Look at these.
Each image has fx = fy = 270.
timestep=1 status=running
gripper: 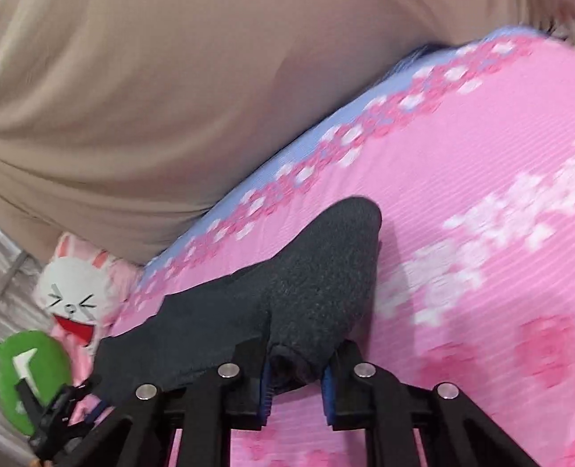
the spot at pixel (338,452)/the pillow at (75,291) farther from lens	the pillow at (75,291)
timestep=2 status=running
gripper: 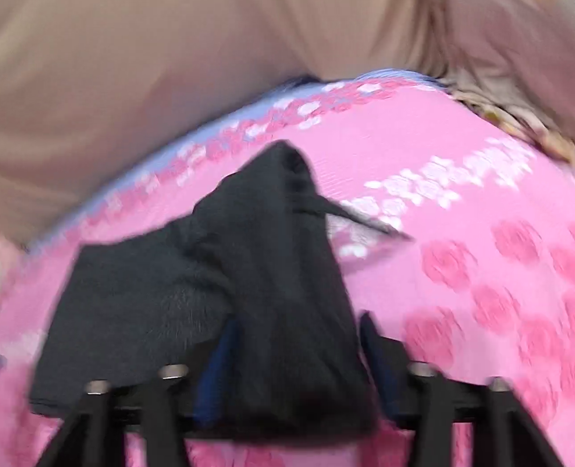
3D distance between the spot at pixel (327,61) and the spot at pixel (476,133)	30.2 centimeters
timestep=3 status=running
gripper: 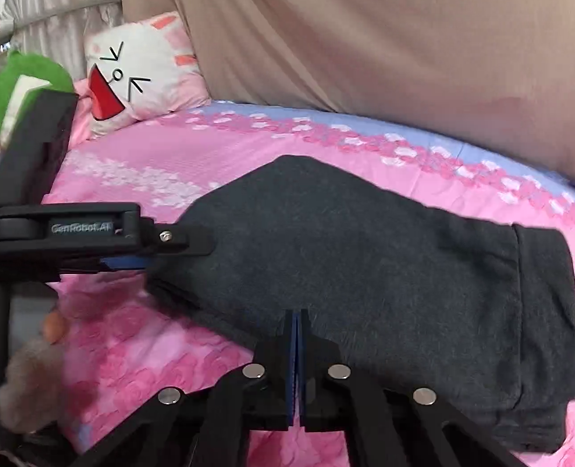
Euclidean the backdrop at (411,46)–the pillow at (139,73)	65.2 centimeters
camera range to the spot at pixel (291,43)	49.3 centimeters
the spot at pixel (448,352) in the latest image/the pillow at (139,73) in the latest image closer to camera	the spot at pixel (448,352) in the latest image
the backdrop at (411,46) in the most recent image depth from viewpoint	36.4 centimeters
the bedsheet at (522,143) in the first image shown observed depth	16.2 centimeters
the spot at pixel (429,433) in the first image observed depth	5.8 centimeters
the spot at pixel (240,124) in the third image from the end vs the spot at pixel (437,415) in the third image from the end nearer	the spot at pixel (437,415) in the third image from the end
